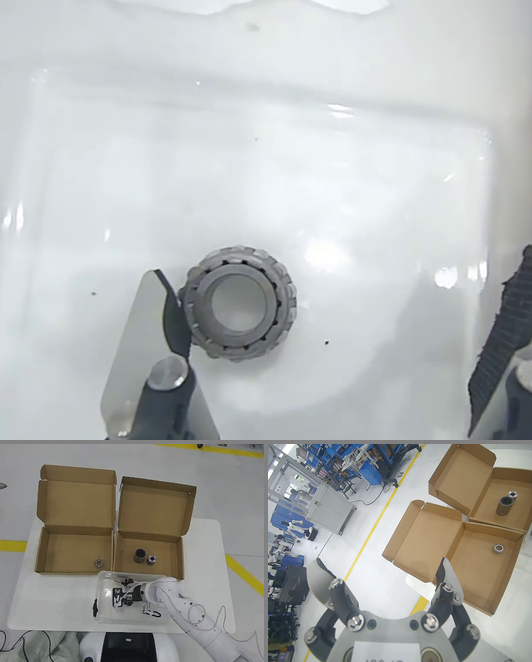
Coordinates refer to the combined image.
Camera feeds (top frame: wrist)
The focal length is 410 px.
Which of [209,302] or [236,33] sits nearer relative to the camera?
[209,302]

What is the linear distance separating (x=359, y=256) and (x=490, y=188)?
56mm

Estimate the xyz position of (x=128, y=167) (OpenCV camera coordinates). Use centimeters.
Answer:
(-4.7, -1.7, 15.0)

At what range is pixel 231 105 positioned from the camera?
0.498 ft

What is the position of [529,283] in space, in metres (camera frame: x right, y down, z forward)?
(0.062, 0.015, 0.087)

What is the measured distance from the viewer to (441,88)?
0.483 ft

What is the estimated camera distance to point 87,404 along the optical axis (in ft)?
0.456

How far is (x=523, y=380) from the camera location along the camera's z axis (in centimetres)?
6.9

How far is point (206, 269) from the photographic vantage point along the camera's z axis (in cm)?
13.2

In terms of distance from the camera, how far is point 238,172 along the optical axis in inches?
5.83

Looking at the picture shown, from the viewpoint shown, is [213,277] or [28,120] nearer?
[213,277]

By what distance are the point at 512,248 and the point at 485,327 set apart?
1.19 inches

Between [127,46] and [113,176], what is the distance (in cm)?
4.6

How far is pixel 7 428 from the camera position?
139 millimetres

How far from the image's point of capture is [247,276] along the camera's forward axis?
0.132 m

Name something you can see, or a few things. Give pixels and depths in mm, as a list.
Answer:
- bearing [240, 303]: 134 mm

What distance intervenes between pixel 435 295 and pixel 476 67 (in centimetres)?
8.8
